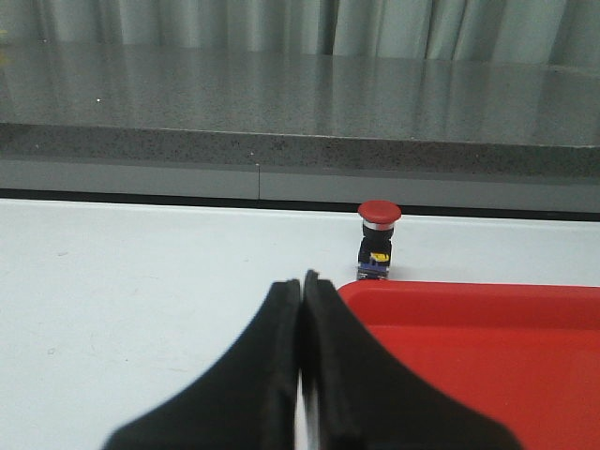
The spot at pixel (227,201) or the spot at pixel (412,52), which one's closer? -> spot at pixel (227,201)
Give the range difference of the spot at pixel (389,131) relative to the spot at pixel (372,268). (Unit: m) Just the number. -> 0.126
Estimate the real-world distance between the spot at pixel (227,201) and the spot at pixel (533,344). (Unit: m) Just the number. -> 0.366
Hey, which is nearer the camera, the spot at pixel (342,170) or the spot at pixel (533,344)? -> spot at pixel (533,344)
